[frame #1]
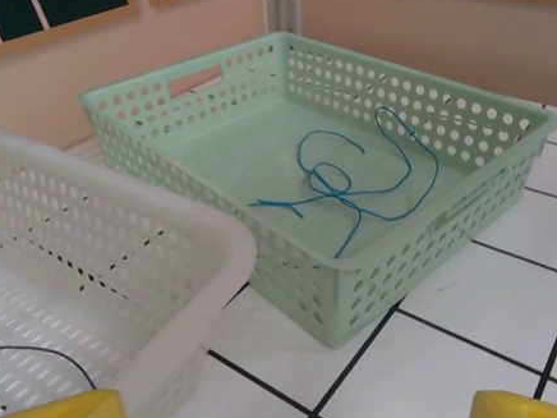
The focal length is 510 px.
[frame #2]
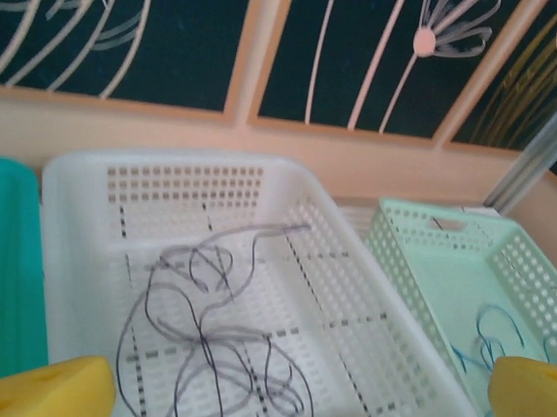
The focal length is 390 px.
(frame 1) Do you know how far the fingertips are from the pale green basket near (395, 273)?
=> About 23.4 cm.
